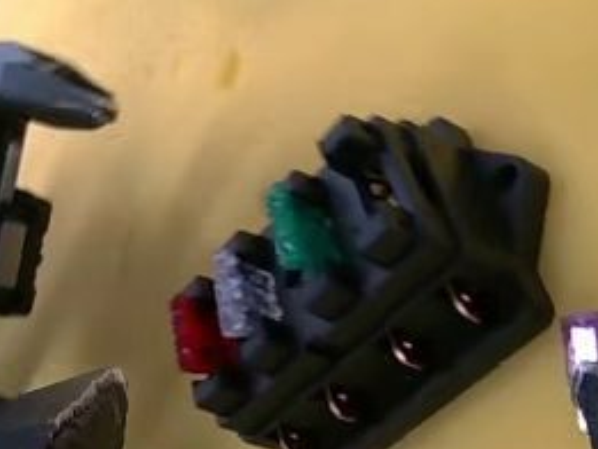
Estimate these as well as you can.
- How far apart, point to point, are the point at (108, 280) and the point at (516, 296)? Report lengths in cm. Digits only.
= 17.2
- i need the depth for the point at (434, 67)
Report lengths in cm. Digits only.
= 19.9
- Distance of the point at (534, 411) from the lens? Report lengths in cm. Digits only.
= 15.1
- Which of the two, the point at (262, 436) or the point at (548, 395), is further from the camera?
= point at (262, 436)
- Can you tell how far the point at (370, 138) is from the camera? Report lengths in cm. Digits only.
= 16.5
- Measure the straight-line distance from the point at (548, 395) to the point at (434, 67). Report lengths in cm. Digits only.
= 8.0
